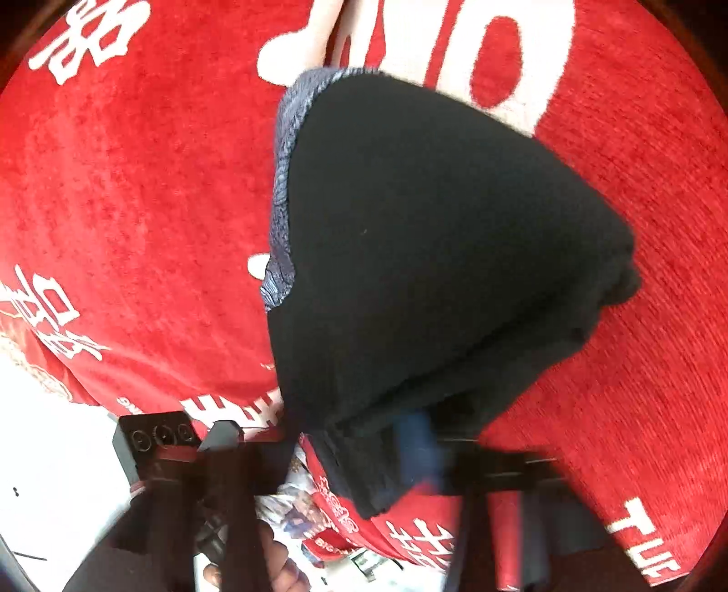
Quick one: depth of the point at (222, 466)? Close to 0.068 m.
